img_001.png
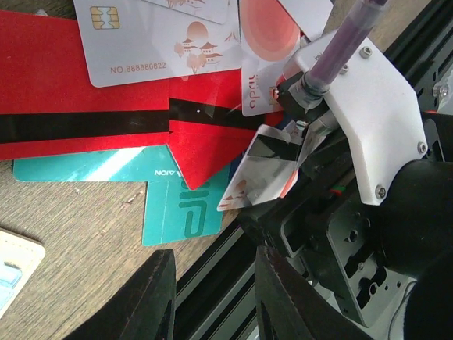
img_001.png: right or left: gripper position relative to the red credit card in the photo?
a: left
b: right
b
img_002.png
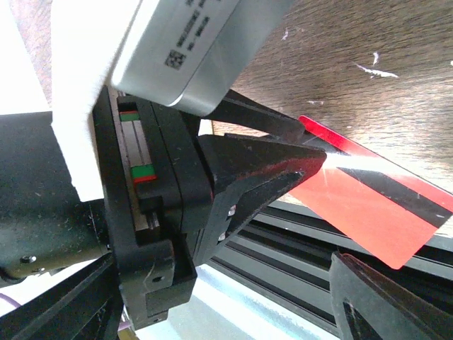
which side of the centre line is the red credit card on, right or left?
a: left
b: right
b
